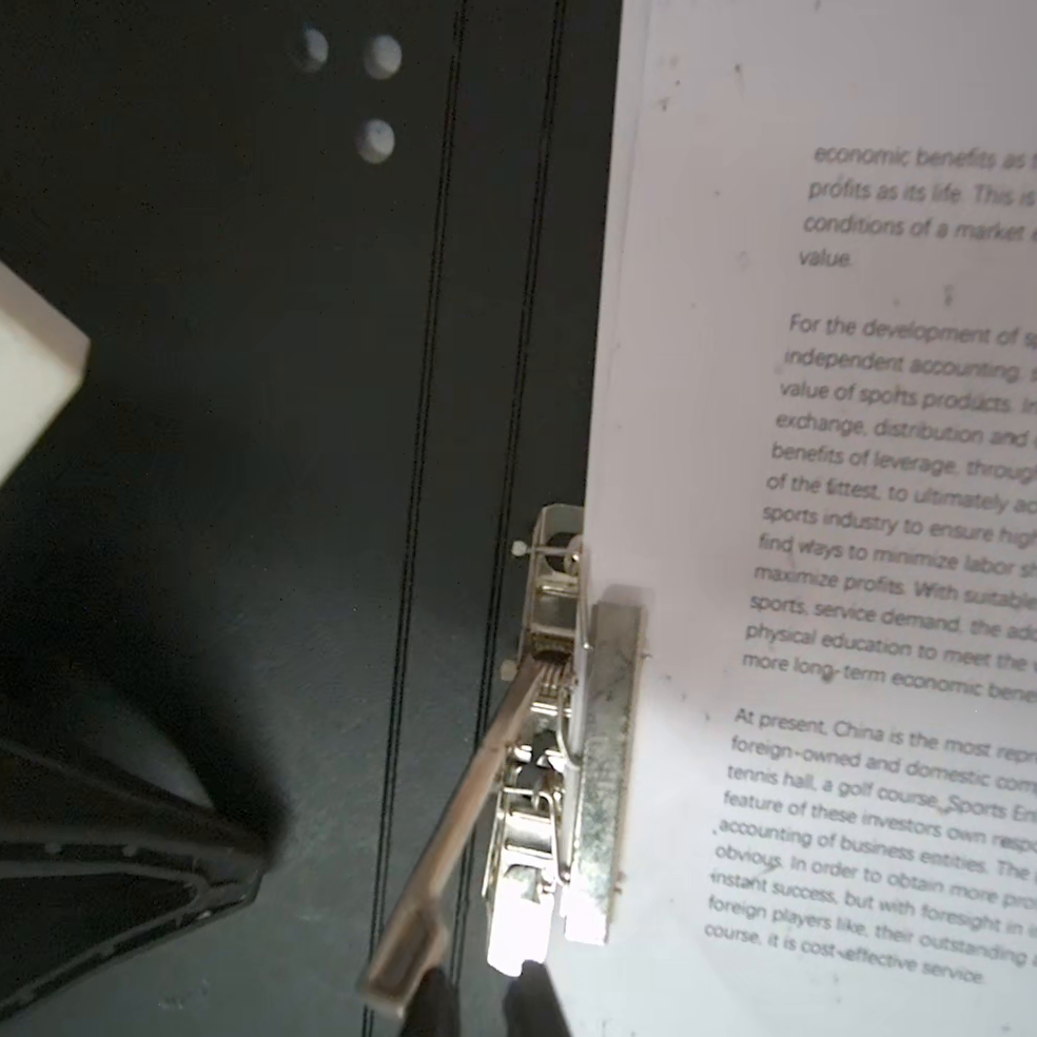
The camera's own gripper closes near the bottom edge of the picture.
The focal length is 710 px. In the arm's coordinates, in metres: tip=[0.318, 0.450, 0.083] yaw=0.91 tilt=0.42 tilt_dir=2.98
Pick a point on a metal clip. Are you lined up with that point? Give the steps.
Metal clip: at (586, 768)
Spot straight below the gripper: (527, 822)
Offset right in the image ≈ 0.013 m
Offset up in the image ≈ 0.011 m
Image right, in the arm's axes = (cos(yaw), sin(yaw)) = (cos(0.91), sin(0.91)) = (0.614, 0.790)
Image up, in the arm's axes = (-sin(yaw), cos(yaw)) = (-0.790, 0.614)
Move = offset right * image right + offset up * image up = 0.013 * (0.614, 0.790) + 0.011 * (-0.790, 0.614) = (-0.001, 0.017) m
Goal = tip + move = (0.318, 0.450) + (-0.001, 0.017) = (0.317, 0.467) m
Distance to move = sqrt((-0.001)^2 + 0.017^2) = 0.017 m
Lined up (within 0.02 m)? 0.017 < 0.02, so yes
